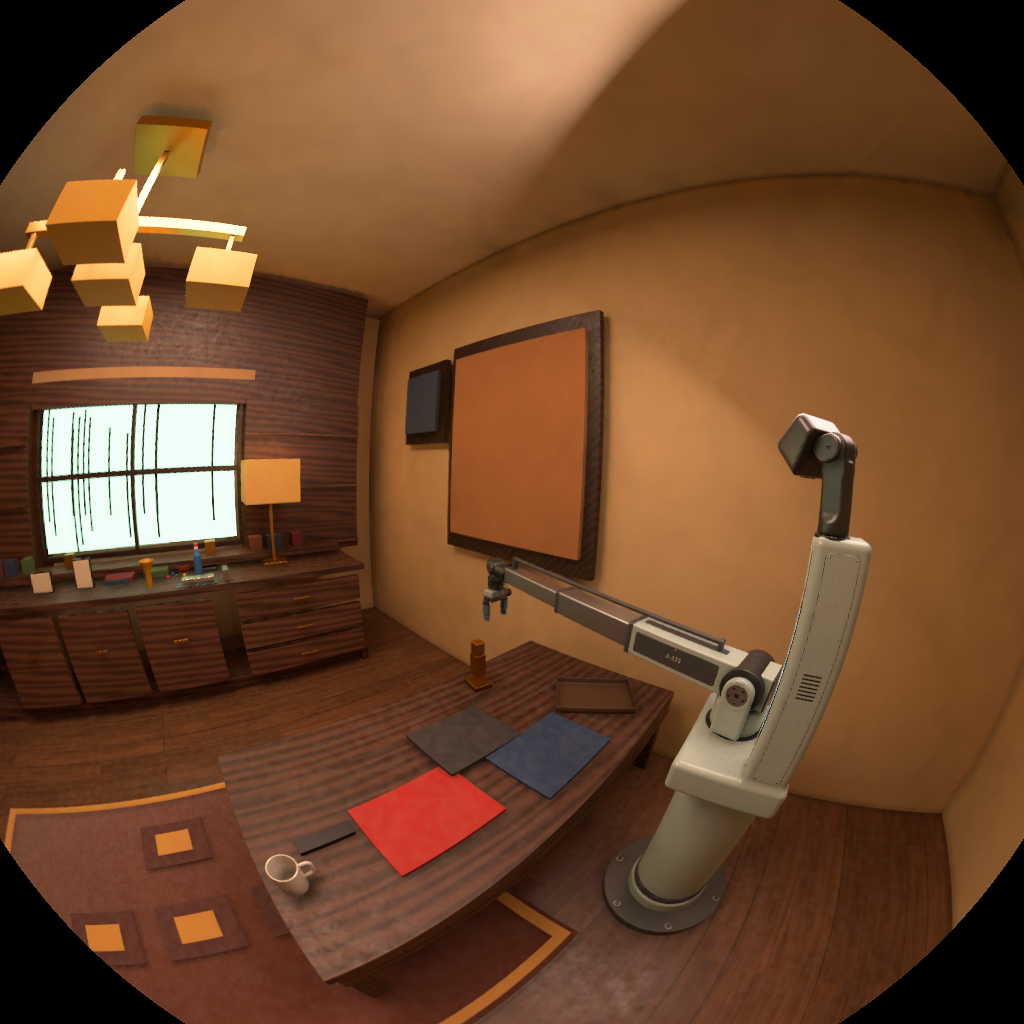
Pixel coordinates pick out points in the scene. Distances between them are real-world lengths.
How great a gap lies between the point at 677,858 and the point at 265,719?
2162mm

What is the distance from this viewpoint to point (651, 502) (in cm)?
159.1

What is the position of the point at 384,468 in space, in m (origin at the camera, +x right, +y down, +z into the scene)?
(-1.166, -0.398, 3.195)

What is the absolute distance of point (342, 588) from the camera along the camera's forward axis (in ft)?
7.471

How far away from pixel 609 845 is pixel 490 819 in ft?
2.322

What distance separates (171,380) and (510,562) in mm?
2694

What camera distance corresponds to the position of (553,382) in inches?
70.32

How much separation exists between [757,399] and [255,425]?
9.899 feet

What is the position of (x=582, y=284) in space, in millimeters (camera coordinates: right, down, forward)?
(386, -1244, 1712)

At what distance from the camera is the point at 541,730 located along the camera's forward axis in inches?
47.95

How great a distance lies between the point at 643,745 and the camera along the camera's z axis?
1.228 m

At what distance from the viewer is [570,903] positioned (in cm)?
74.8

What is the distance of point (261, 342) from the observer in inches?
82.19

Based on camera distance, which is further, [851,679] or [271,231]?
[271,231]

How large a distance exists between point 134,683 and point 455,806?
2099 mm

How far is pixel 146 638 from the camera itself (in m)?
1.255

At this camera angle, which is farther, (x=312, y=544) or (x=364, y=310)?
(x=364, y=310)

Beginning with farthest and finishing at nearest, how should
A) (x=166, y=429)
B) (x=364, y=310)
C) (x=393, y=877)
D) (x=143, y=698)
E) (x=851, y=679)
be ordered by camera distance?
(x=364, y=310)
(x=166, y=429)
(x=143, y=698)
(x=851, y=679)
(x=393, y=877)

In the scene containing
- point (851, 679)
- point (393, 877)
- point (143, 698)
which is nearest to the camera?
point (393, 877)

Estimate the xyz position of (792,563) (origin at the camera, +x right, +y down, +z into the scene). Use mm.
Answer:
(1131, 208, 1165)

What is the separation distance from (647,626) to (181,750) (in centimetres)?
234.9

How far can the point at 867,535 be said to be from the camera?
936 millimetres
